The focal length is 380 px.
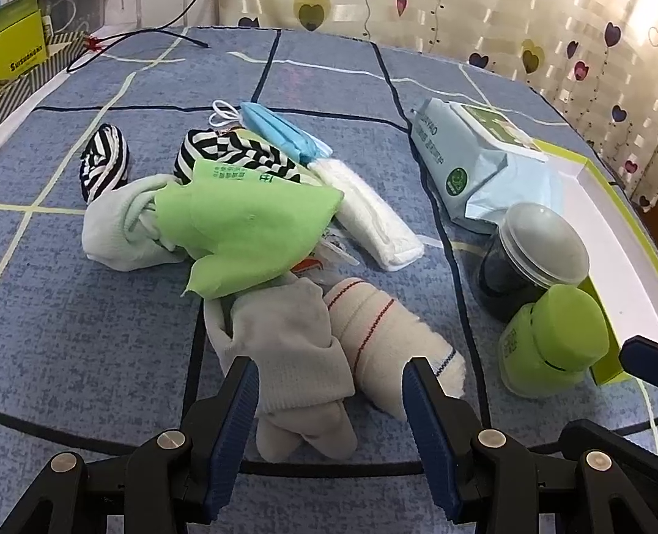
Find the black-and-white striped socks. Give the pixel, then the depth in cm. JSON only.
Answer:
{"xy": [232, 152], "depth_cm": 21.3}

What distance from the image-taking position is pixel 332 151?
31.0 centimetres

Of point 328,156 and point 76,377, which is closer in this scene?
point 76,377

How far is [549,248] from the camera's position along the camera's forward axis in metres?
0.21

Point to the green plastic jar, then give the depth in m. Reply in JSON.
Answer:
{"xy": [553, 344], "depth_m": 0.169}

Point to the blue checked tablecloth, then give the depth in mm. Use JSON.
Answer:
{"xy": [24, 320], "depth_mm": 176}

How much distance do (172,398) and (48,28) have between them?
669 millimetres

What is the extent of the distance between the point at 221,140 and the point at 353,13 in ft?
1.61

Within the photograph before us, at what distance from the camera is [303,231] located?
0.523 feet

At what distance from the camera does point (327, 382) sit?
0.15 meters

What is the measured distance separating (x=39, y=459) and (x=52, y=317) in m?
0.09

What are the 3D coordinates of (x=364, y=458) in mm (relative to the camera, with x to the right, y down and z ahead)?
(18, 95, 170)

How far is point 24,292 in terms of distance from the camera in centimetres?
18.7

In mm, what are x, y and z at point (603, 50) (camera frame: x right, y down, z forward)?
(663, -526, 612)

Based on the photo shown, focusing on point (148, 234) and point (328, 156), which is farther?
point (328, 156)

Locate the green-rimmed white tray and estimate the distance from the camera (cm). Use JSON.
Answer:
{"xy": [630, 259], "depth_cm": 32.0}

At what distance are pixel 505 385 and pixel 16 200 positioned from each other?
39.3 centimetres

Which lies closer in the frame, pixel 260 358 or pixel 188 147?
pixel 260 358

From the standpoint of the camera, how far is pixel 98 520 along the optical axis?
5.8 centimetres

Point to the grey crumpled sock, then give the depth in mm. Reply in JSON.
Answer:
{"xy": [287, 351], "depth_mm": 145}

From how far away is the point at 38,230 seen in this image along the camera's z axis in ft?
0.71

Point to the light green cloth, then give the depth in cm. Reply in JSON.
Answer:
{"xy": [244, 228], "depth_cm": 16.7}

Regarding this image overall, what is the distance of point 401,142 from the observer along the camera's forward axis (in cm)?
35.0
